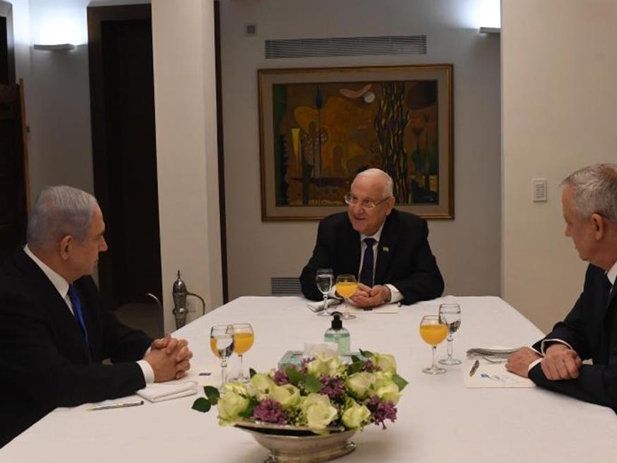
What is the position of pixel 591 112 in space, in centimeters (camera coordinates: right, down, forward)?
(182, -77, 564)

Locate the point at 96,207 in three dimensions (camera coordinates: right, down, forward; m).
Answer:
(-0.65, -0.07, 2.75)

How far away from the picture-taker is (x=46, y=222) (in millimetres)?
2705

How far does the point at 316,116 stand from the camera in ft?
24.7

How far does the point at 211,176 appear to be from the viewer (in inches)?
236

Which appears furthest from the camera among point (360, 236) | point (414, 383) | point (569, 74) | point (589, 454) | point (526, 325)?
point (569, 74)

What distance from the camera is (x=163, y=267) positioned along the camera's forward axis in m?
5.99

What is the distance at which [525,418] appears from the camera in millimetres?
2098

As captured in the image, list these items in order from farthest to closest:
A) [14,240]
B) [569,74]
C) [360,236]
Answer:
[14,240] → [569,74] → [360,236]

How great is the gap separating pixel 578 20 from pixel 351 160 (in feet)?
8.09

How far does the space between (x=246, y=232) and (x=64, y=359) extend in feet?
17.6

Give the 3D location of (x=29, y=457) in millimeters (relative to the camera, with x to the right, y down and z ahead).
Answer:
(-597, 484, 1912)

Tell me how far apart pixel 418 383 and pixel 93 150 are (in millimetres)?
6008

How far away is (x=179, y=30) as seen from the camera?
19.3 feet

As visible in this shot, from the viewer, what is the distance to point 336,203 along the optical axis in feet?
25.0

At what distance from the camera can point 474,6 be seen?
24.2ft

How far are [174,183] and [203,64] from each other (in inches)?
32.0

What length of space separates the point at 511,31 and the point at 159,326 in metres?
3.86

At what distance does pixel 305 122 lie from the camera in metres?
7.54

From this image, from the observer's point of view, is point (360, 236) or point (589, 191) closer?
point (589, 191)

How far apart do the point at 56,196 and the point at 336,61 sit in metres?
5.03

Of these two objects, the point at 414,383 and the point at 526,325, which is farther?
the point at 526,325

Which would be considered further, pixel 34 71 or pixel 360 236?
pixel 34 71
